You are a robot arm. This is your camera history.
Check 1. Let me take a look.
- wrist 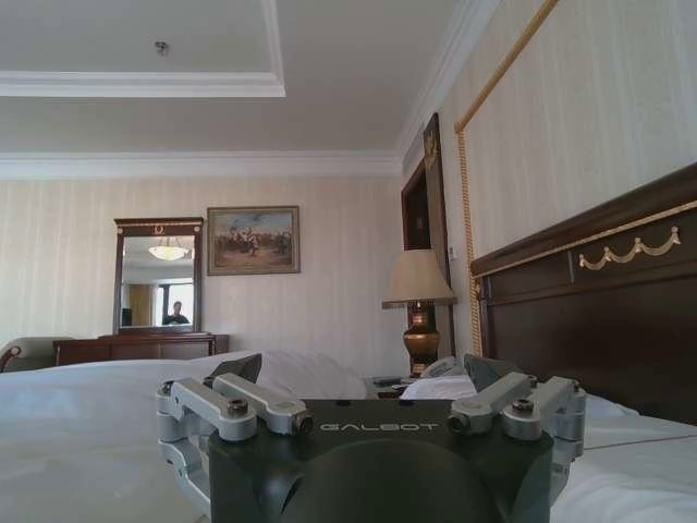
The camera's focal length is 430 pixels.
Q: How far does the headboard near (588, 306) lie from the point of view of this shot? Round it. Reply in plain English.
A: The headboard near (588, 306) lies at roughly 1.2 m from the camera.
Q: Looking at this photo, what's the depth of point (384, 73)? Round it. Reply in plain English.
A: Seen from the camera, point (384, 73) lies at a depth of 2.7 m.
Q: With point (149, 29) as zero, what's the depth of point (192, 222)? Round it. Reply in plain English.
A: The range offset of point (192, 222) beyond point (149, 29) is 1.2 m.
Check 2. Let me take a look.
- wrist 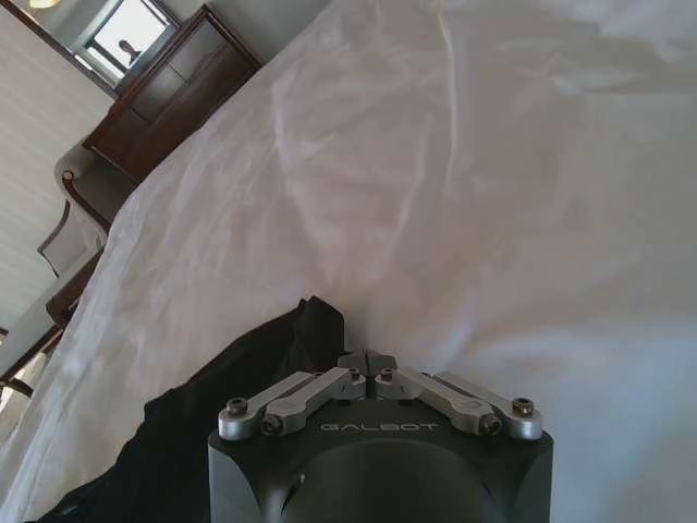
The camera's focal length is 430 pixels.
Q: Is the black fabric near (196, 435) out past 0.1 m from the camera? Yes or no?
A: yes
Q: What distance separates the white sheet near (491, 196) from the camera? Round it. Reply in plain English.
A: The white sheet near (491, 196) lies at roughly 0.3 m from the camera.
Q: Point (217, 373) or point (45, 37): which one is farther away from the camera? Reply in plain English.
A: Seen from the camera, of point (217, 373) and point (45, 37) the further one is point (45, 37).
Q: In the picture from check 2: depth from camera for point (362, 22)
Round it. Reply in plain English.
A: Judging by eye, point (362, 22) is 0.7 m from the camera.
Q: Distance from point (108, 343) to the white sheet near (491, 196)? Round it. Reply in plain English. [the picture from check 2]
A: The white sheet near (491, 196) and point (108, 343) sit about 0.6 m from each other.
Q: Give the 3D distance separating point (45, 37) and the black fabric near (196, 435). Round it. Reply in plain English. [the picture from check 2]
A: The actual distance between point (45, 37) and the black fabric near (196, 435) is close to 3.3 m.
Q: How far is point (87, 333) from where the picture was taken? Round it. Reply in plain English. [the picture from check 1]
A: Point (87, 333) appears at a camera distance of 3.5 m.
